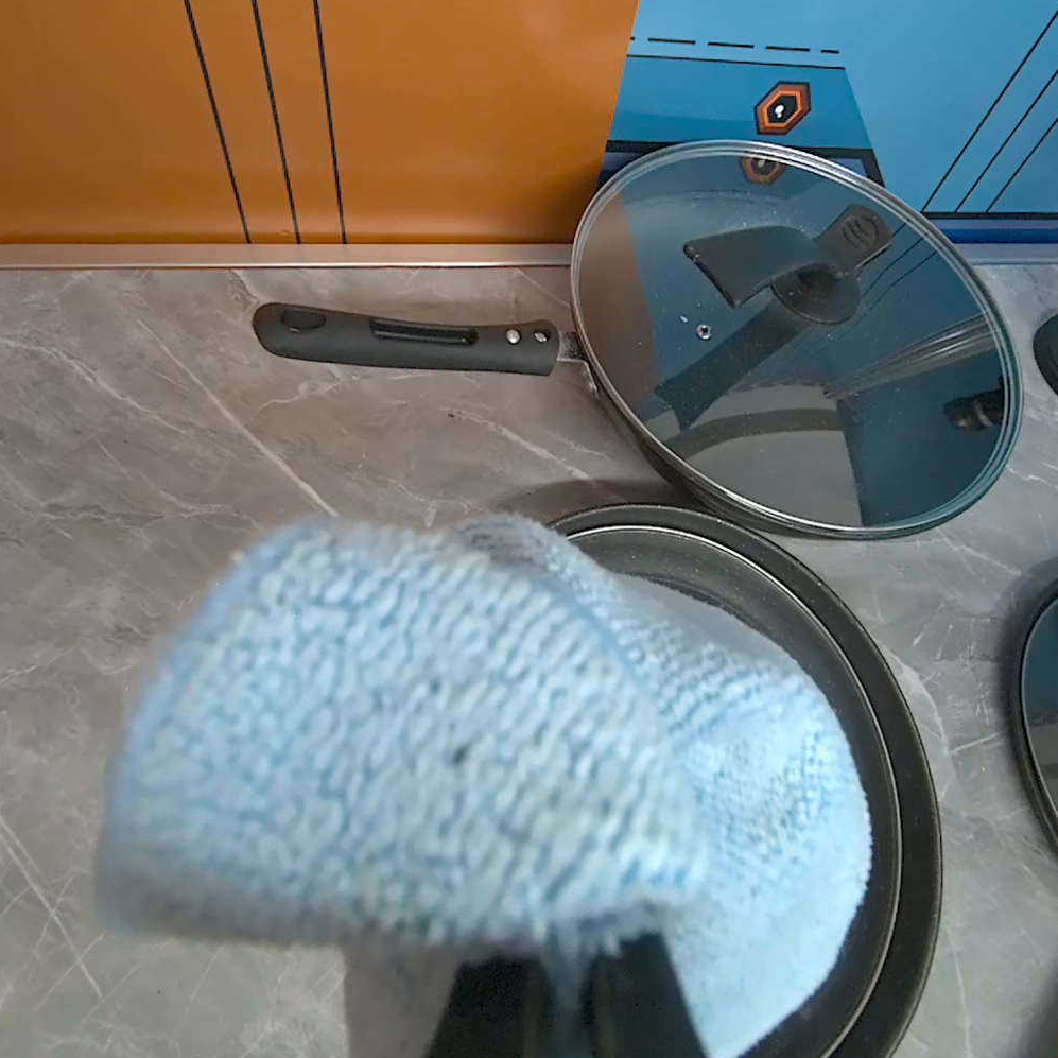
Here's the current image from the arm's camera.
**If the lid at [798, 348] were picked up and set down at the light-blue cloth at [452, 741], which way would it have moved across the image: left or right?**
Left

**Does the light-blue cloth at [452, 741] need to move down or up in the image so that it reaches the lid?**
Up

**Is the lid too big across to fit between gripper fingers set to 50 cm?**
No

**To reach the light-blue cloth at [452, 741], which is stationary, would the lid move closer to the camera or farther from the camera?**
Closer

